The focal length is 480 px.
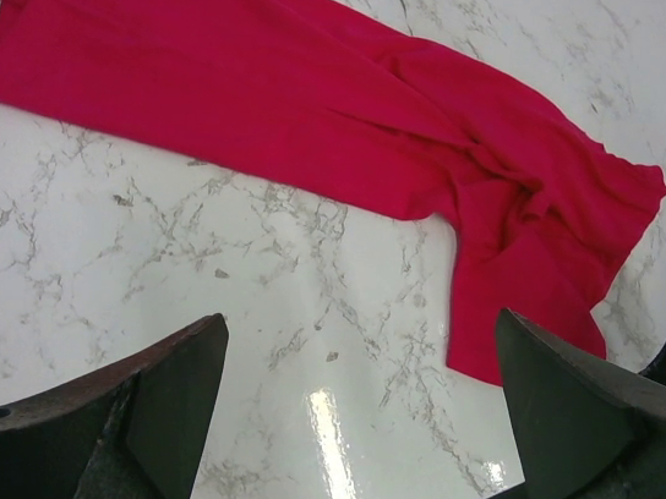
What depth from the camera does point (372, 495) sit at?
1.129 feet

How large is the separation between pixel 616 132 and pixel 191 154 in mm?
502

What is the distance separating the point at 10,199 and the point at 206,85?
0.546 feet

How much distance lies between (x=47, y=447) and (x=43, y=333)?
0.932ft

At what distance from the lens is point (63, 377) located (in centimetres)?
30.7

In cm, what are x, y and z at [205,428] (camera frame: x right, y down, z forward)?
(-3.4, 4.8, 13.0)

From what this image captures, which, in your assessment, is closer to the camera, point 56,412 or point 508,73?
point 56,412

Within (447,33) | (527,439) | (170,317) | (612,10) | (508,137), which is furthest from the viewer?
(612,10)

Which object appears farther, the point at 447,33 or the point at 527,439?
the point at 447,33

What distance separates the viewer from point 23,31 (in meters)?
0.365

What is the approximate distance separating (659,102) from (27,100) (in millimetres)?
718

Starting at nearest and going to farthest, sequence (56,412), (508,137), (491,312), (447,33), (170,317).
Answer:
1. (56,412)
2. (170,317)
3. (491,312)
4. (508,137)
5. (447,33)

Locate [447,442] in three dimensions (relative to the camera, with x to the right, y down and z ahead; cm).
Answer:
(9.2, 15.5, 37.5)

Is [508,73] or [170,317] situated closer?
[170,317]

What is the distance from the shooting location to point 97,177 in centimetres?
35.2

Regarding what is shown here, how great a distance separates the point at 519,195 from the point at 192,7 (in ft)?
1.115

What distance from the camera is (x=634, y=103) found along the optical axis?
1.979 feet

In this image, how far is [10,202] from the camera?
0.329 metres

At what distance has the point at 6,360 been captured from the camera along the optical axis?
300 millimetres

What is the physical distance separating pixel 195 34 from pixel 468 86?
0.264 m

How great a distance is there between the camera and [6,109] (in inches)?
13.67

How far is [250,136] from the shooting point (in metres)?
0.399

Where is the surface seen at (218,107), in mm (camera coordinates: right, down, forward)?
(-93, -116, 398)
